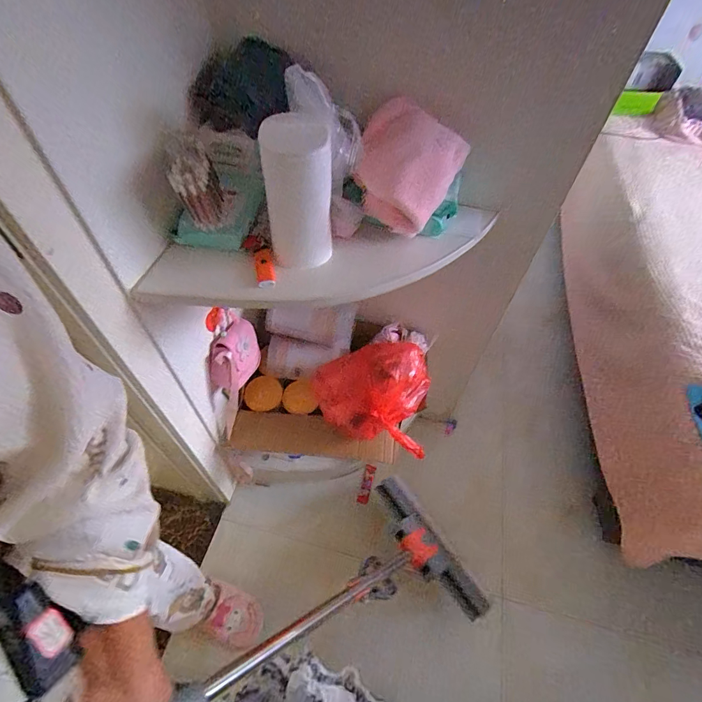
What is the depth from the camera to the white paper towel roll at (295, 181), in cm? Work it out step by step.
Edges: (294, 112), (298, 269)
True size across the view ≈ 21.0 cm
Apparent size = √((298 − 294)² + (269 − 112)²) = 157 px
Focal length ≈ 380 px
Distance = focal length × true size / apparent size = 380 × 21.0 / 157 = 50.8 cm
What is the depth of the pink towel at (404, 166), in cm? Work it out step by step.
Edges: (433, 116), (365, 213)
True size across the view ≈ 17.2 cm
Apparent size = √((433 − 365)² + (213 − 116)²) = 118 px
Distance = focal length × true size / apparent size = 380 × 17.2 / 118 = 55.4 cm
